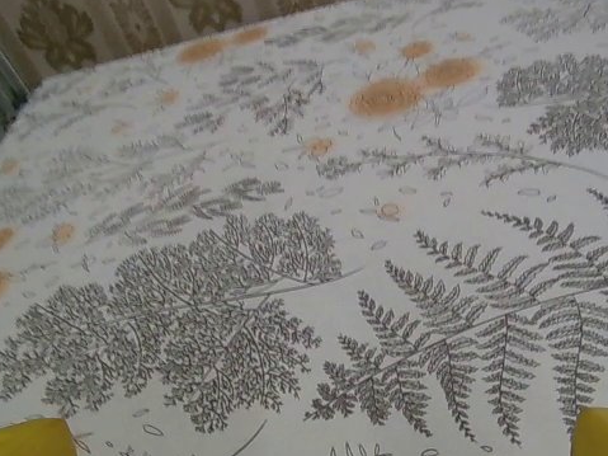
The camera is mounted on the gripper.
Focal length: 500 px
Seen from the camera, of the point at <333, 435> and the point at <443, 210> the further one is the point at <443, 210>.
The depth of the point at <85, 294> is twenty-three centimetres.
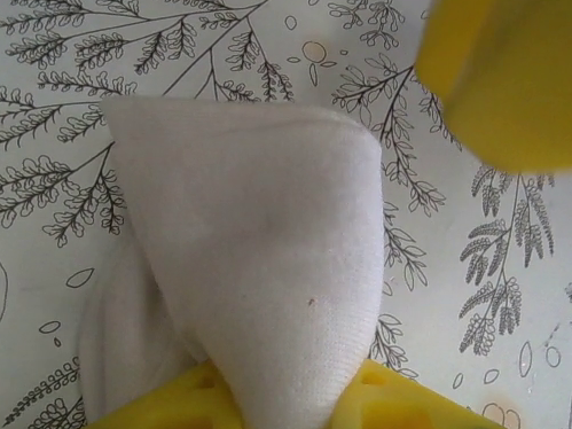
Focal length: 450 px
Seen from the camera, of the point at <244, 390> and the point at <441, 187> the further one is the point at <441, 187>.
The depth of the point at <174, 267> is nine centimetres.
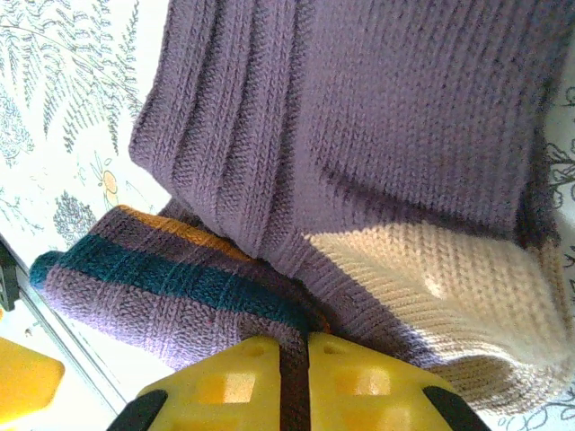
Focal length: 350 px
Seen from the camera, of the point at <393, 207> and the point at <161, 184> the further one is the point at <161, 184>.
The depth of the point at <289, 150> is eight centimetres.
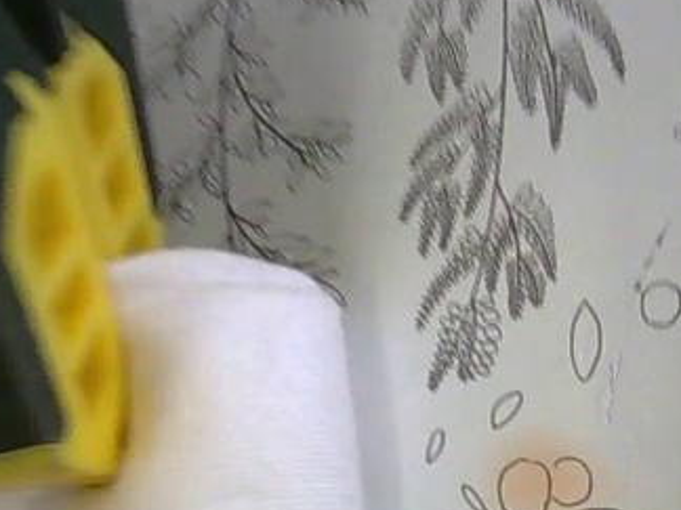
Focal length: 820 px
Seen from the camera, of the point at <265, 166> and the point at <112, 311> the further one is the point at <265, 166>.
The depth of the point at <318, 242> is fourteen centimetres.
